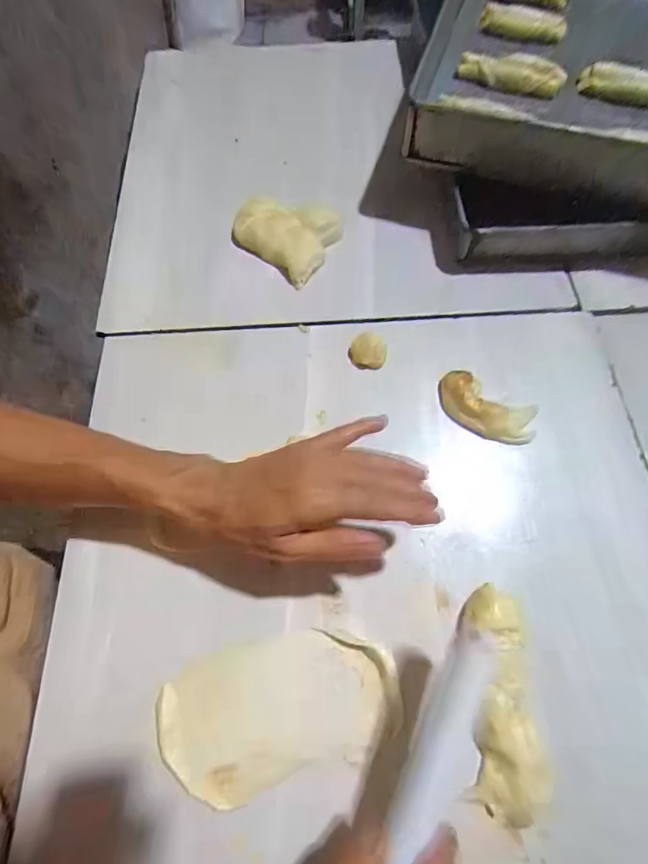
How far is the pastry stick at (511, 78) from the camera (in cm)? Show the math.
Edge pixels: (457, 65), (566, 81)
Real size ≈ 12.7 cm
Size in pixels = √((566 − 457)² + (81 − 65)²) = 110 px
Focal length ≈ 410 px
Distance = focal length × real size ÷ size in pixels = 410 × 12.7 ÷ 110 = 47.3 cm
